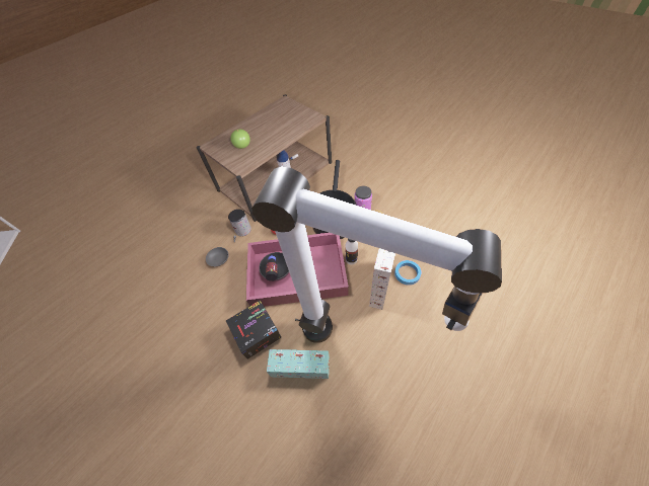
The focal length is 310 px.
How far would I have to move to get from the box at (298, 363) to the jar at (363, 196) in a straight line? ~71.1 centimeters
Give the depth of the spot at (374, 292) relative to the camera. ~108.3 centimeters
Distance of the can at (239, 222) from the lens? ~134.2 centimeters
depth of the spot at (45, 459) ~97.3 centimeters
